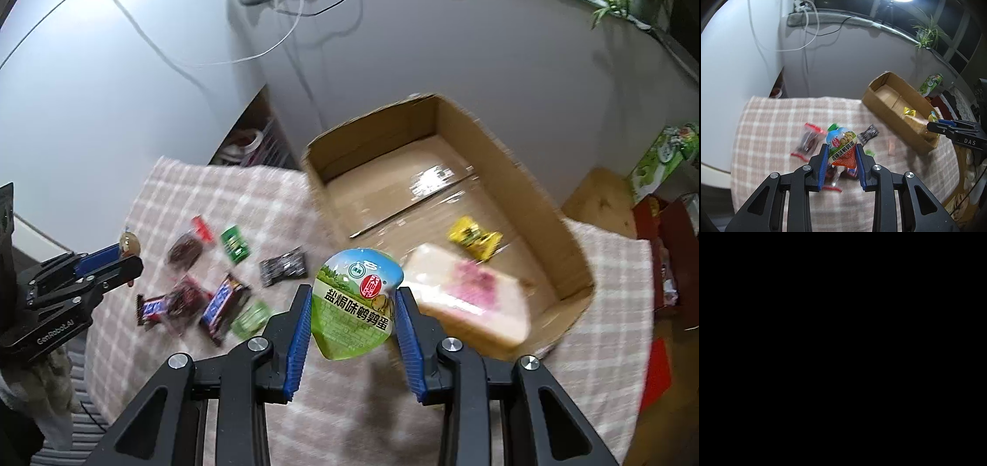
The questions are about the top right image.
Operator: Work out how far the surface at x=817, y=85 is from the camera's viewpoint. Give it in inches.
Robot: ~28.7 in
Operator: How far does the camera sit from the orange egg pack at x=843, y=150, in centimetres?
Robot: ~11.1 cm
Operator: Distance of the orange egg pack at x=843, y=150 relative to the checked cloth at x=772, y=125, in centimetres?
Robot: ~20.3 cm
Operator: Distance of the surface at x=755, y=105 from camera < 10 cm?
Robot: no
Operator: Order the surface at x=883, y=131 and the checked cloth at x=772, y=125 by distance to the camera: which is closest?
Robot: the checked cloth at x=772, y=125
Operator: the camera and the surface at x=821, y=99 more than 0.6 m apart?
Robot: no
